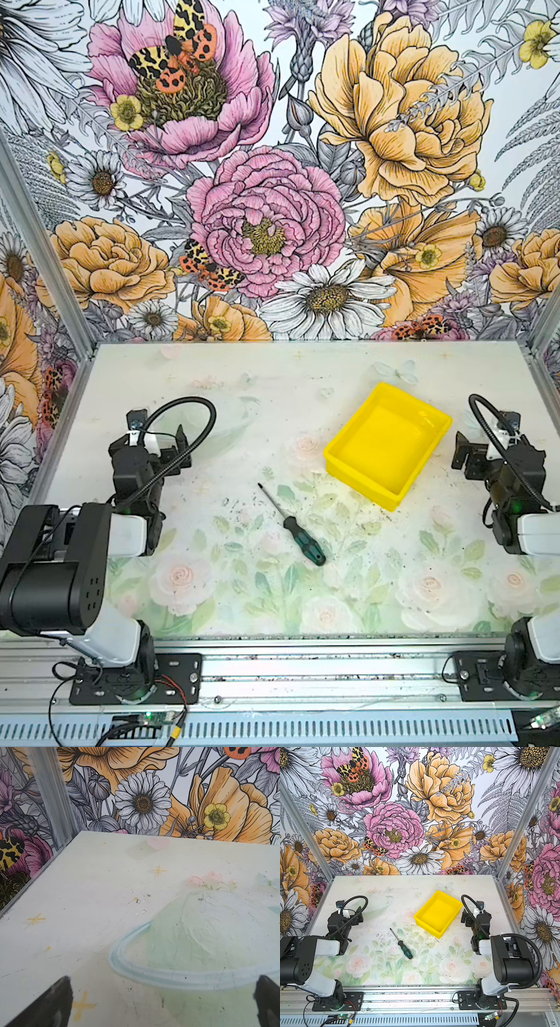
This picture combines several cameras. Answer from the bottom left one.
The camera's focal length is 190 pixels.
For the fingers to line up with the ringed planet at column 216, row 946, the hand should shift 6.7 cm to the right.
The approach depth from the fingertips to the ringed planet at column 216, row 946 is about 11.8 cm.
